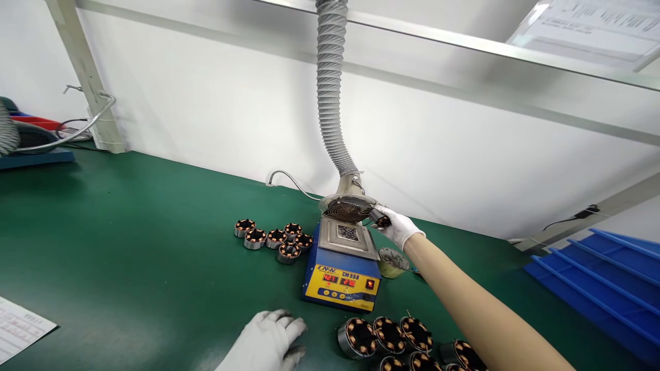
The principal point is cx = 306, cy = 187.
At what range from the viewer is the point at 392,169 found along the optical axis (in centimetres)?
69.3

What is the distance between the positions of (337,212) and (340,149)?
0.915ft

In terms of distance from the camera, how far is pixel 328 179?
75.6 cm

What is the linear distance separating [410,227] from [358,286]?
0.187 m

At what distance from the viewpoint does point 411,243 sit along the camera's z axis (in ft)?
0.952

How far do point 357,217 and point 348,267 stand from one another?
7.34 inches

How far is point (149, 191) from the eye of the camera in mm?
646

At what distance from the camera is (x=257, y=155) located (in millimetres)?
752

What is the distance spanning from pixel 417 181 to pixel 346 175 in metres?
0.371

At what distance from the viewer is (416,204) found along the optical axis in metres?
0.765

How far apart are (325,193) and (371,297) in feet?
1.804

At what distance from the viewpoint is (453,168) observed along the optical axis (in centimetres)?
65.0

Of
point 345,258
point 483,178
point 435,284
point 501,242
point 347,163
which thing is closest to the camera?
point 435,284

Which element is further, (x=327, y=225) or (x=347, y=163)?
(x=347, y=163)

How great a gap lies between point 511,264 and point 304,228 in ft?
3.173

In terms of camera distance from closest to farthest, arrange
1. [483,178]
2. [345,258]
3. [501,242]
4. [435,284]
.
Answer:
[435,284], [345,258], [483,178], [501,242]

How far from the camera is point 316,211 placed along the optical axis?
0.643m

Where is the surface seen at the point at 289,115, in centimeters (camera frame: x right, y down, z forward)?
(-6.7, -37.2, 62.7)

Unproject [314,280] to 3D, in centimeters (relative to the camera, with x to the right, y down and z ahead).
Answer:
(1.7, 24.6, 32.0)

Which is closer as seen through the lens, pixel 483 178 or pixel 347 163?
pixel 347 163

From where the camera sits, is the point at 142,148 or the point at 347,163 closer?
the point at 347,163

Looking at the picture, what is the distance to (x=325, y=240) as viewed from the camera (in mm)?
378

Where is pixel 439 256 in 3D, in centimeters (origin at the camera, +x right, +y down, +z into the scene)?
(22.1, 15.2, 26.8)
